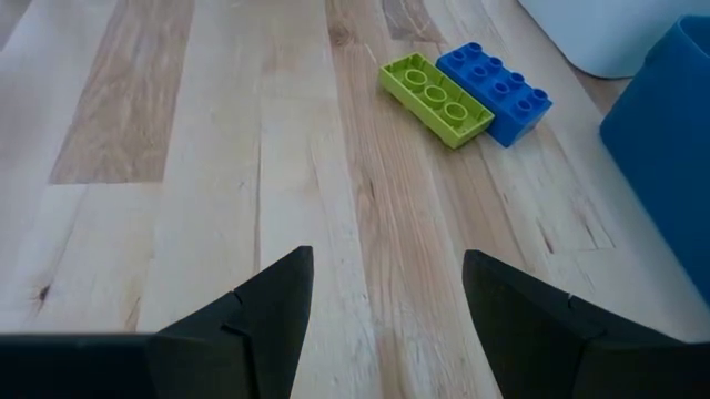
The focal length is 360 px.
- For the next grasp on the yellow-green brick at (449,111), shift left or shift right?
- The yellow-green brick at (449,111)? right.
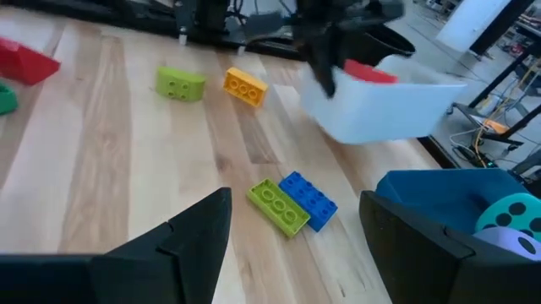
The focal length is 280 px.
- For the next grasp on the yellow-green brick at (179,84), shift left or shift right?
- The yellow-green brick at (179,84)? left.
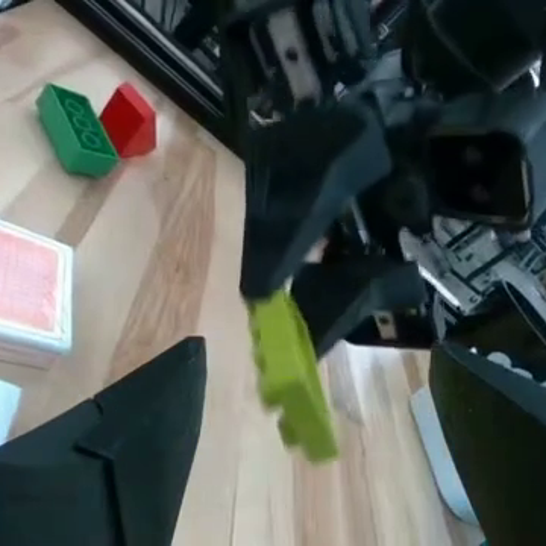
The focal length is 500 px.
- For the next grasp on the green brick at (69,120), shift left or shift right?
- The green brick at (69,120)? left.
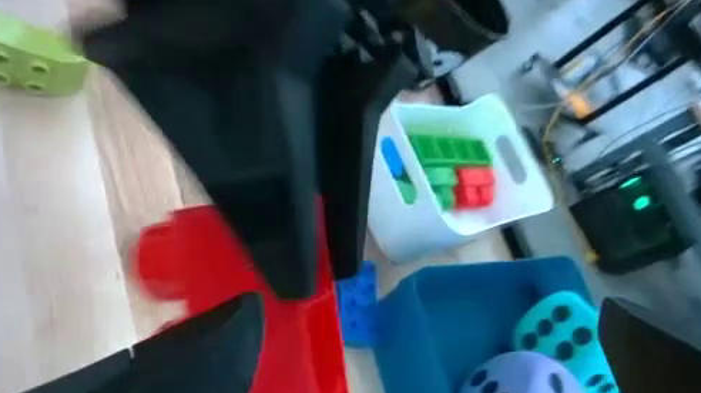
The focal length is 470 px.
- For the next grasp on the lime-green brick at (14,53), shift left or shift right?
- The lime-green brick at (14,53)? left.
